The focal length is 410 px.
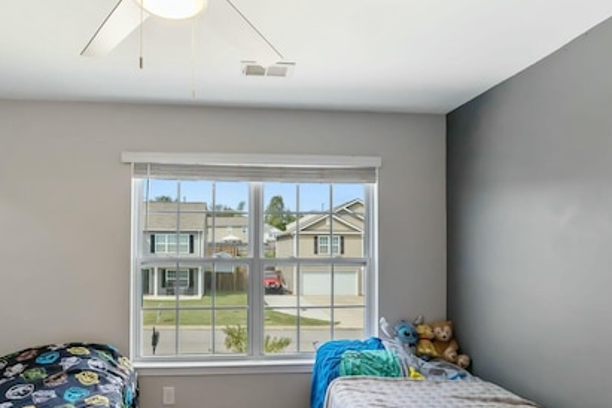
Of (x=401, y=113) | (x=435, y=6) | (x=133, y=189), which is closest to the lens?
(x=435, y=6)

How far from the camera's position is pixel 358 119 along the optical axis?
10.3 ft

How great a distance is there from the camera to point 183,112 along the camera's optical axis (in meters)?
2.85

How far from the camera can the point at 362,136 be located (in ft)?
10.3

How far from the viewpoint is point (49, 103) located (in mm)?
2646

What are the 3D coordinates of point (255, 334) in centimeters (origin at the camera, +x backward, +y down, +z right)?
(-288, 95, -38)

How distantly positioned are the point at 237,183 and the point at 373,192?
1.02 m

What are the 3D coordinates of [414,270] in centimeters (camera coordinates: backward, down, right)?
(-311, 50, 77)

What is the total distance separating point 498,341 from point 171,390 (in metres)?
2.09

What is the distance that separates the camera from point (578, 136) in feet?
7.06

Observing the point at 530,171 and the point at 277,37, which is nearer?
the point at 277,37

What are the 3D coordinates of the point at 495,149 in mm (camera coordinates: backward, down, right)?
(-2722, -314, 1122)

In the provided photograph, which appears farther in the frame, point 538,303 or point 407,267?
point 407,267

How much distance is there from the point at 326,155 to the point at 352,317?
3.98 ft

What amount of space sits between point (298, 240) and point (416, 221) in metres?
0.88

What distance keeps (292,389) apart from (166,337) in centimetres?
97

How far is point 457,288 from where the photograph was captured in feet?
9.90

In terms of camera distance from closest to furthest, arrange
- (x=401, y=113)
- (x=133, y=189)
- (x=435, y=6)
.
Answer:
(x=435, y=6)
(x=133, y=189)
(x=401, y=113)

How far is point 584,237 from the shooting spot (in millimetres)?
2084

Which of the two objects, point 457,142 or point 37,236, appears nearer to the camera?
point 37,236

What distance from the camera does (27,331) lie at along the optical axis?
2.43 metres

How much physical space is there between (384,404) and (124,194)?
2060 mm

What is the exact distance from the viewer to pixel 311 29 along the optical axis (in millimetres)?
1971
